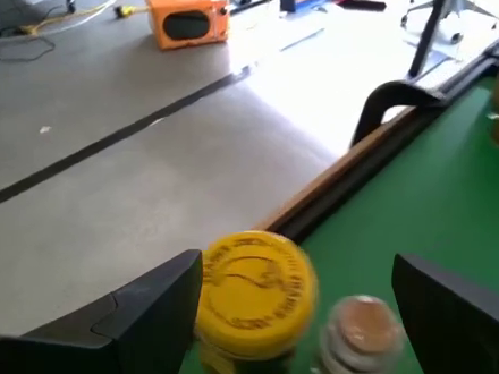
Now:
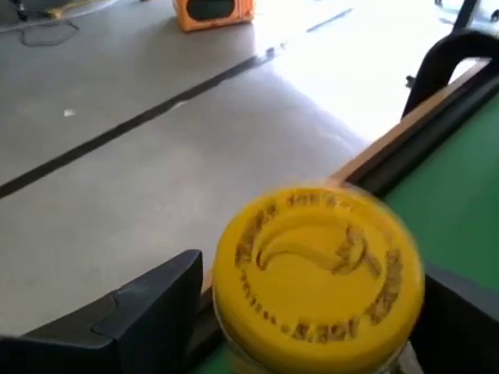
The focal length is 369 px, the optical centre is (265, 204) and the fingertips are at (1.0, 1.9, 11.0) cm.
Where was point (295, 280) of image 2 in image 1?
[235, 294]
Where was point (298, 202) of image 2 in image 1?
[239, 245]
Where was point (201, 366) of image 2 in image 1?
[179, 359]
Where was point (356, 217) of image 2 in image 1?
[276, 253]
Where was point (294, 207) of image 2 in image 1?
[238, 246]
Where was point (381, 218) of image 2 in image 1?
[291, 253]
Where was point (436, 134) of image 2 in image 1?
[367, 169]
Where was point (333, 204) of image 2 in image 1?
[263, 245]
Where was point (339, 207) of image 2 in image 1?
[266, 247]
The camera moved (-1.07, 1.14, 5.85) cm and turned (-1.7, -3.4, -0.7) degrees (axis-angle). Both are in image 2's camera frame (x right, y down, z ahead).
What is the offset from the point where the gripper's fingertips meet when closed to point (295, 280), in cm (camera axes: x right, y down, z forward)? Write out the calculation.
In image 1: (235, 294)
Lens distortion: small
With the camera's turn undone = (235, 294) rotated by (1.7, 3.4, 0.7) degrees = (256, 282)
Disparity in x = 256 - 295 = -39 px
Pixels from centre = 256 - 265 = -9 px
Depth = (focal length · move right - pixels from centre · move ahead) / disparity = (369 · (-1.07) - (-9) · 5.85) / (-39) = (-394.83 - (-52.65)) / (-39) = -342.18 / (-39) = 8.8 cm
Right of the camera = (x - centre x) · depth / focal length = (295 - 265) · 8.8 / 369 = 0.7 cm
Down from the camera = (y - centre y) · depth / focal length = (280 - 204) · 8.8 / 369 = 1.8 cm
From the fingertips = (right, down, depth) - fingertips = (0.7, 1.8, 8.8) - (1.0, 1.9, 11.0) = (-0.3, -0.1, -2.2) cm
Between the fingers? yes
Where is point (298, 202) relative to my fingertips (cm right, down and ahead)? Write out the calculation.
In image 1: (239, 245)
Lens distortion: small
With the camera's turn undone = (239, 245) rotated by (1.7, 3.4, 0.7) degrees = (261, 234)
Disparity in x = 261 - 298 = -37 px
Pixels from centre = 261 - 265 = -4 px
Depth = (focal length · move right - pixels from centre · move ahead) / disparity = (369 · (-1.07) - (-4) · 5.85) / (-37) = (-394.83 - (-23.4)) / (-37) = -371.43 / (-37) = 10.0 cm
Right of the camera = (x - centre x) · depth / focal length = (298 - 265) · 10.0 / 369 = 0.9 cm
Down from the camera = (y - centre y) · depth / focal length = (202 - 204) · 10.0 / 369 = -0.1 cm
From the fingertips = (right, down, depth) - fingertips = (0.9, -0.1, 10.0) - (1.0, 1.9, 11.0) = (-0.1, -2.0, -1.0) cm
Between the fingers? no
